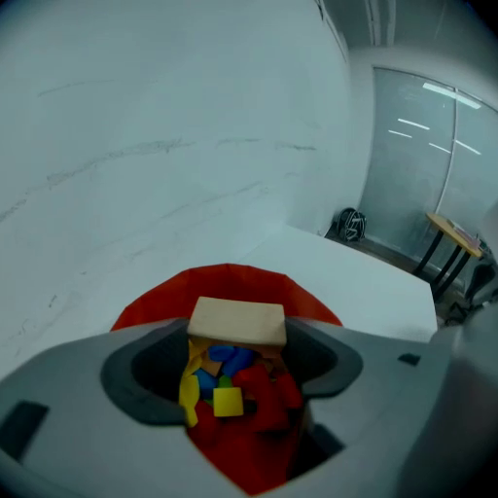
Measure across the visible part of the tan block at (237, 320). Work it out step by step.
Physical size ≈ 2.8 cm
Opposite edges: (235, 345), (240, 300)
Size in pixels = sqrt((240 - 235)^2 + (345 - 300)^2) = 45 px
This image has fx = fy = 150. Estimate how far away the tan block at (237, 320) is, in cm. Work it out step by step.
Depth = focal length * physical size / size in pixels = 150 * 2.8 / 45 = 9.3 cm
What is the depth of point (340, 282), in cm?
33.0
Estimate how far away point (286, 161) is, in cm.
36.8
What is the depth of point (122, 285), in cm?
18.0
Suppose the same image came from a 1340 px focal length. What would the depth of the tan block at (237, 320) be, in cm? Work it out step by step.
Depth = focal length * physical size / size in pixels = 1340 * 2.8 / 45 = 83.4 cm
